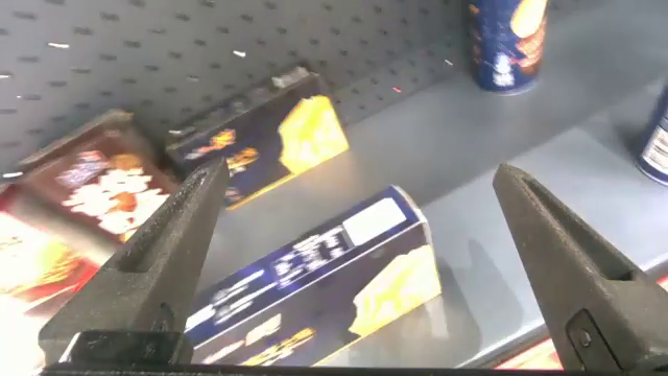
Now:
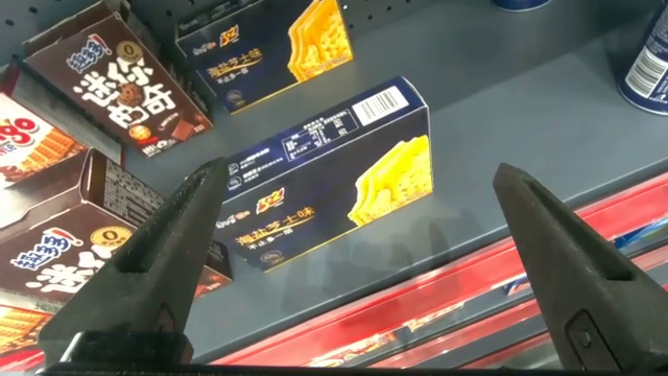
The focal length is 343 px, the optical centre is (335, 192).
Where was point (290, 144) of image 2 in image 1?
[282, 267]
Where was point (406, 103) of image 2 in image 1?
[402, 217]
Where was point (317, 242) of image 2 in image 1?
[321, 357]
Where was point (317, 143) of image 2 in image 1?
[311, 265]
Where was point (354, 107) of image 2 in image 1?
[348, 222]
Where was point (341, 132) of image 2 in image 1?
[336, 252]
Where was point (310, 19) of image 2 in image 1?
[303, 117]
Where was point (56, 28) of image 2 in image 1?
[56, 148]
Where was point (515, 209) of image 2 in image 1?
on the gripper
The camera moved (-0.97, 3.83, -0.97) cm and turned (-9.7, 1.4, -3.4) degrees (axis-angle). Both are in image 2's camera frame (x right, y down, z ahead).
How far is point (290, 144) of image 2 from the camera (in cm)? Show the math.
Same point in image 1: (282, 267)
Lens distortion: small
Corrected for the turn = (282, 267) rotated by (9.7, -1.4, 3.4) degrees = (272, 205)
Parallax in y = 205 - 144 = 61 px
Pixels from centre = 205 - 192 = 13 px
Depth = (focal length × move down - pixels from centre × move ahead) / parallax = (343 × 3.83 - 13 × (-0.97)) / 61 = (1313.69 - (-12.61)) / 61 = 1326.3 / 61 = 21.7 cm
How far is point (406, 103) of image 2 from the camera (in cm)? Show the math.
Same point in image 1: (402, 217)
Lens distortion: small
Corrected for the turn = (402, 217) rotated by (9.7, -1.4, 3.4) degrees = (394, 163)
Parallax in y = 163 - 103 = 60 px
Pixels from centre = 163 - 192 = -29 px
Depth = (focal length × move down - pixels from centre × move ahead) / parallax = (343 × 3.83 - (-29) × (-0.97)) / 60 = (1313.69 - 28.13) / 60 = 1285.56 / 60 = 21.4 cm
